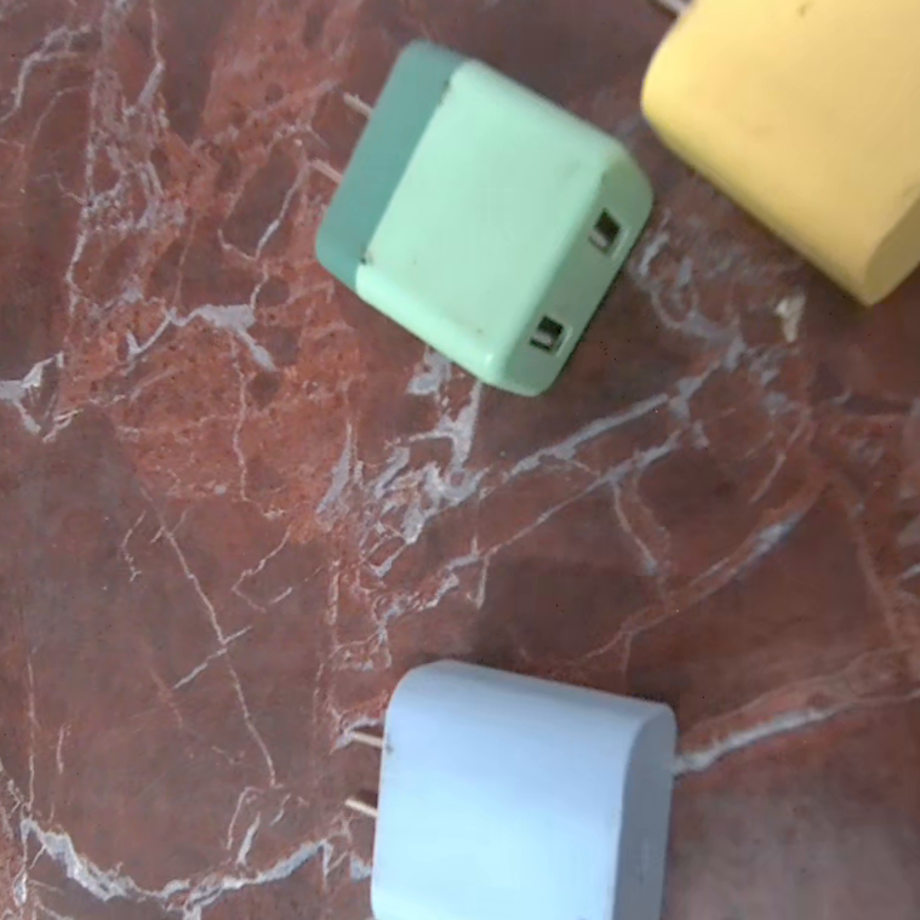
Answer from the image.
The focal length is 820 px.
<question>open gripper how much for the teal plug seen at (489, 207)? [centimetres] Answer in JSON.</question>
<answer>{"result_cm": 4.9}</answer>
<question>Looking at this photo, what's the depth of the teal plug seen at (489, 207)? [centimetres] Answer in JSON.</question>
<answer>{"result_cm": 13.2}</answer>
